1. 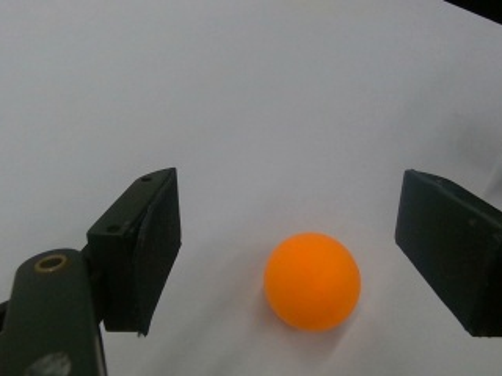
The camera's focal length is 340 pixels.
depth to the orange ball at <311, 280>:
12.9 centimeters
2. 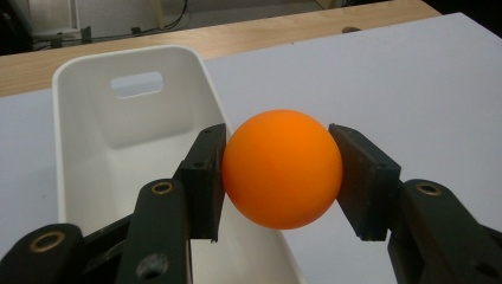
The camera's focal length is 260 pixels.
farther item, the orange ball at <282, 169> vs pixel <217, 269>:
pixel <217, 269>
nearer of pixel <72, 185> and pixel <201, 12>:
pixel <72, 185>
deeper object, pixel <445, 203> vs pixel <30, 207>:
pixel <30, 207>
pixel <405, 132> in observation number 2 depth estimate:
31.0 centimeters
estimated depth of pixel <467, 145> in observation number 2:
30.9 centimeters
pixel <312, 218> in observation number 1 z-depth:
18.7 centimeters
